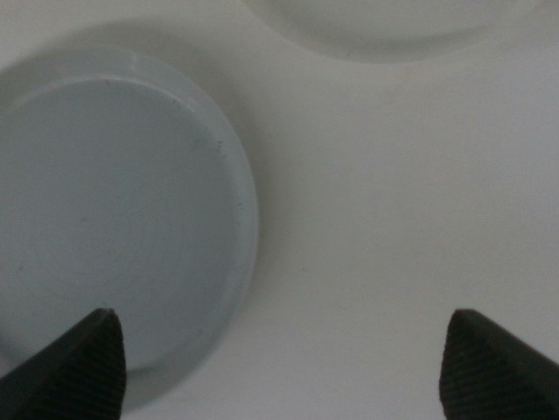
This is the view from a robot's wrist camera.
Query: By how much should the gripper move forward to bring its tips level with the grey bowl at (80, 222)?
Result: 6.1 inches
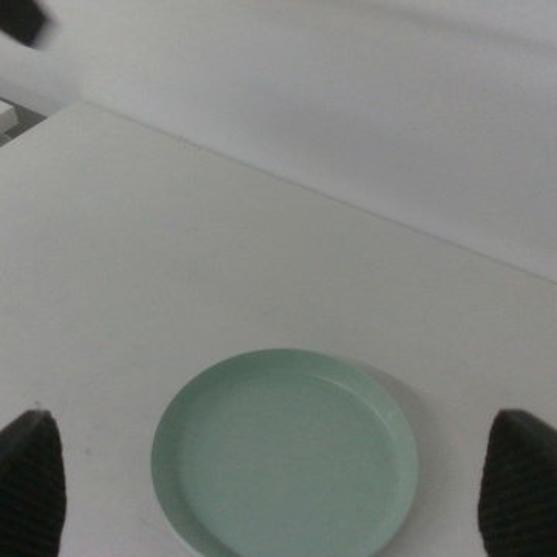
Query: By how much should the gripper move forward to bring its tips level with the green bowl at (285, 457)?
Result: 13.3 inches
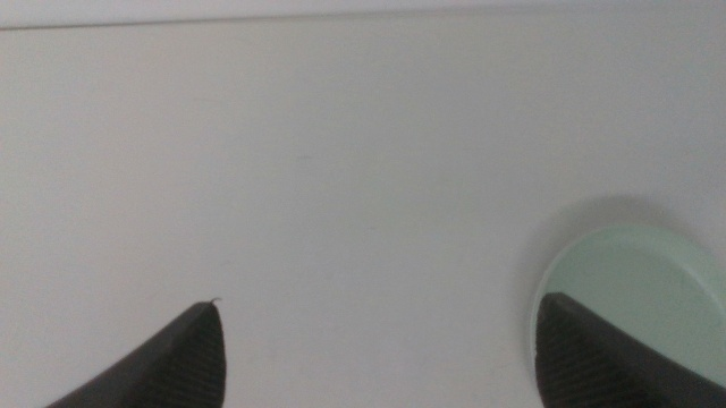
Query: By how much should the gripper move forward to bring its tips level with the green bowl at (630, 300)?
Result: 10.2 inches
